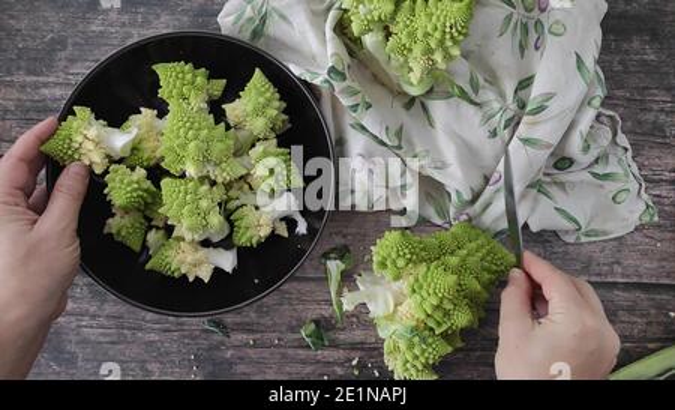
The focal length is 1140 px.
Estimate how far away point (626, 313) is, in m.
1.101
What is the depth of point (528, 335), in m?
0.963
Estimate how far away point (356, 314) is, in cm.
109.5
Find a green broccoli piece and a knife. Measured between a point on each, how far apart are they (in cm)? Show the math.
Green broccoli piece: at (428, 293), depth ≈ 96.0 cm
Knife: at (512, 209), depth ≈ 103.2 cm
Offset in the image plane ≈ 10.8 cm
Depth offset = 103.2 − 96.0 = 7.2 cm
Straight-line distance = √(offset in the image plane² + depth offset²) = √(10.8² + 7.2²) = 13.0 cm
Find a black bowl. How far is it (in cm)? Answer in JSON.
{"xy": [137, 92], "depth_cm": 103.8}
